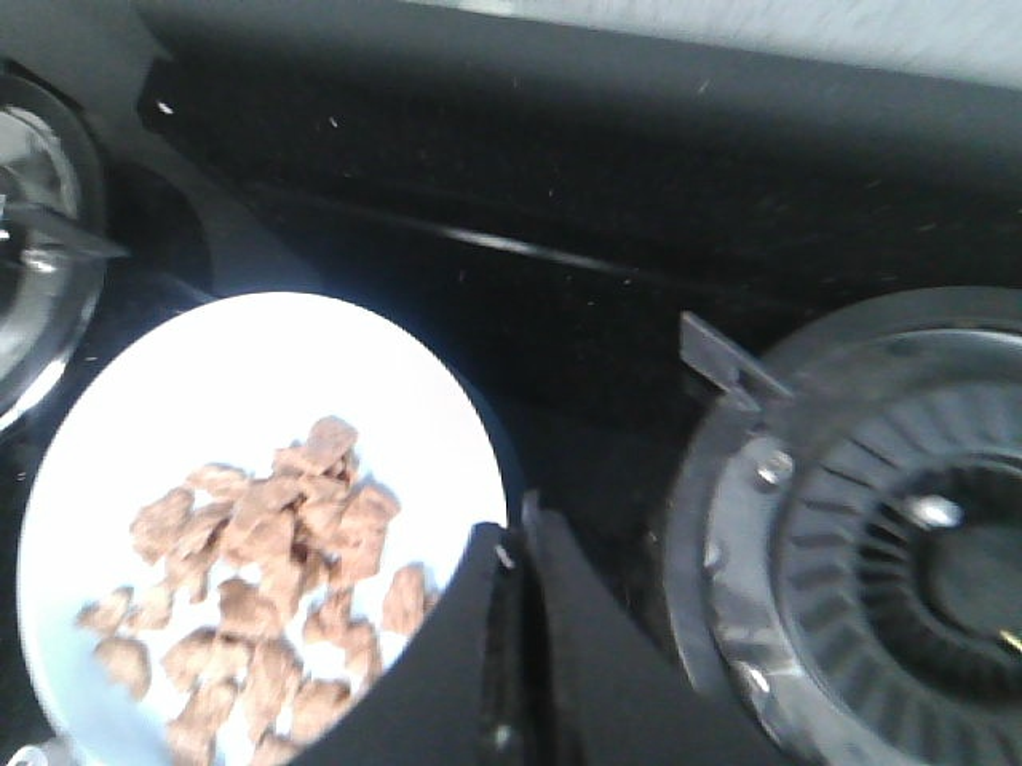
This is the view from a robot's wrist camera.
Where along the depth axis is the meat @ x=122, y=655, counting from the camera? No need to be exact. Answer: 12 inches
